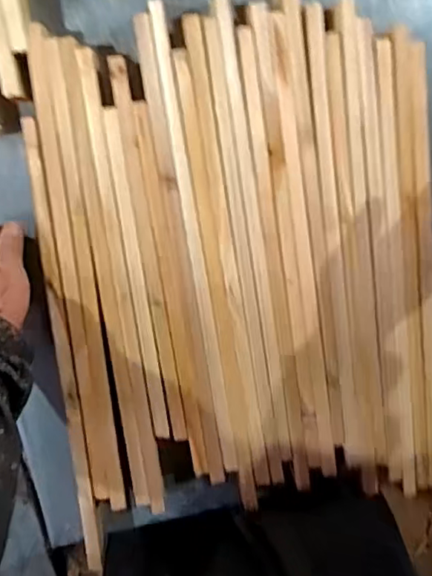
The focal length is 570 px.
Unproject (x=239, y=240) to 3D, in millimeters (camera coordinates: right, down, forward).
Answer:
(24, -51, 592)

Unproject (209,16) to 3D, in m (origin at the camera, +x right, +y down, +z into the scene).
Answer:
(-0.006, -0.266, 0.538)

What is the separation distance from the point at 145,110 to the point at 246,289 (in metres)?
0.210

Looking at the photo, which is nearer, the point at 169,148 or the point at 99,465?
the point at 169,148

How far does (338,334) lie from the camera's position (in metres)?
0.627

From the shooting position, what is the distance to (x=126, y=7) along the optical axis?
0.568m

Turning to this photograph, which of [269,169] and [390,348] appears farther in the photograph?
[390,348]

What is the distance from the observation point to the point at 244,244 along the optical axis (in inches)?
23.35

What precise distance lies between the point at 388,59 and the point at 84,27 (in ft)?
1.026

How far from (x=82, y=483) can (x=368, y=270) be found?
0.386 m

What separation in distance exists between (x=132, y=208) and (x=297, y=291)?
0.633 ft

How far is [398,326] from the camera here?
63.0cm

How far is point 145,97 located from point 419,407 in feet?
1.455

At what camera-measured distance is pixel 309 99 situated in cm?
56.3

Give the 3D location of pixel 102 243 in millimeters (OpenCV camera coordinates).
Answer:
(-116, -47, 579)

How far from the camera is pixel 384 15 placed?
1.924 ft

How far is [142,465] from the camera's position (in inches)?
25.22

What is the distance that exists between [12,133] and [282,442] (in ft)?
1.456

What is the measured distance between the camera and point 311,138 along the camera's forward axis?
1.880 feet

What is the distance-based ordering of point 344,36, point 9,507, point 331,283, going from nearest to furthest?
point 9,507 → point 344,36 → point 331,283

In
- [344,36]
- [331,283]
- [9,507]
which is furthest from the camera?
[331,283]

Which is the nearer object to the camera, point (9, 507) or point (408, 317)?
point (9, 507)

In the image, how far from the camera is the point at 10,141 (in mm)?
584
